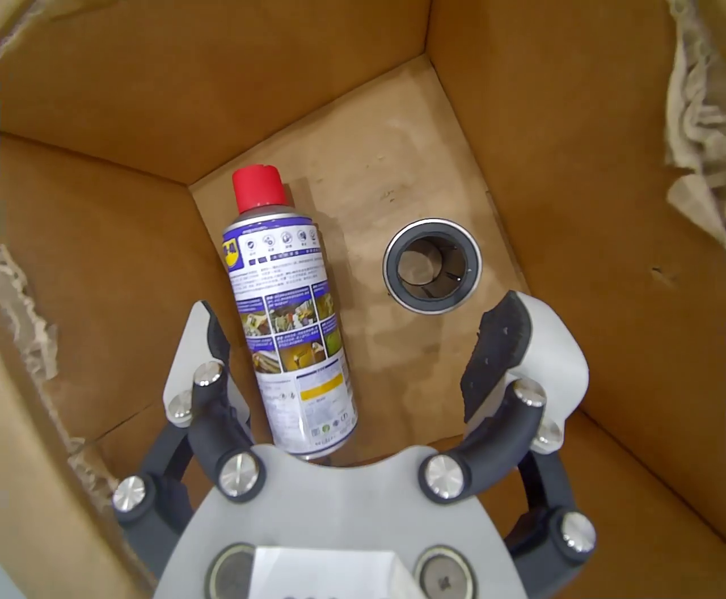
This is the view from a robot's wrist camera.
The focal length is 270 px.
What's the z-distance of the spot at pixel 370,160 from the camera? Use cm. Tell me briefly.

The spot at pixel 370,160 lies at roughly 20.9 cm from the camera.

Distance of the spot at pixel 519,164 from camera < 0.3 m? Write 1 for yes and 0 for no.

1

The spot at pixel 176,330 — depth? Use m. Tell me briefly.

Measured from the camera, the spot at pixel 176,330 is 0.165 m away.

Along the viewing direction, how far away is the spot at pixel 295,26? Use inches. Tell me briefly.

The distance between the lens and the spot at pixel 295,26 is 5.2 in.

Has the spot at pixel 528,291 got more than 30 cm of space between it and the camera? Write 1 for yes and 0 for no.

0

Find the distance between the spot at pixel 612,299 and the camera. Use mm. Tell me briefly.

Looking through the camera, the spot at pixel 612,299 is about 117 mm away.

